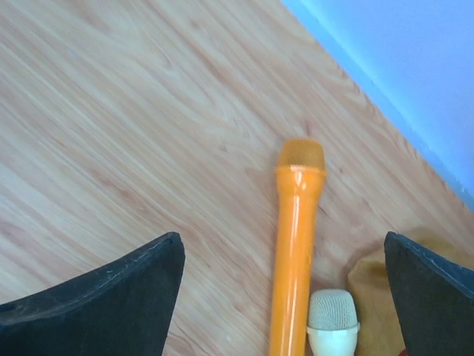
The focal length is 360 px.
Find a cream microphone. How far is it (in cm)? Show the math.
Location: (332, 337)
Edge pixels: (311, 346), (355, 346)
Size in pixels = 355 − 311 = 44 px
True size ≈ 3.9 cm
Depth = focal length × true size ÷ size in pixels = 360 × 3.9 ÷ 44 = 31.9 cm
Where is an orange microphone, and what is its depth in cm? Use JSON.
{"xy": [292, 278], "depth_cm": 32.0}
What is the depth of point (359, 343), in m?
0.328
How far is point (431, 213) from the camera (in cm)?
43.3
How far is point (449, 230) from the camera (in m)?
0.439
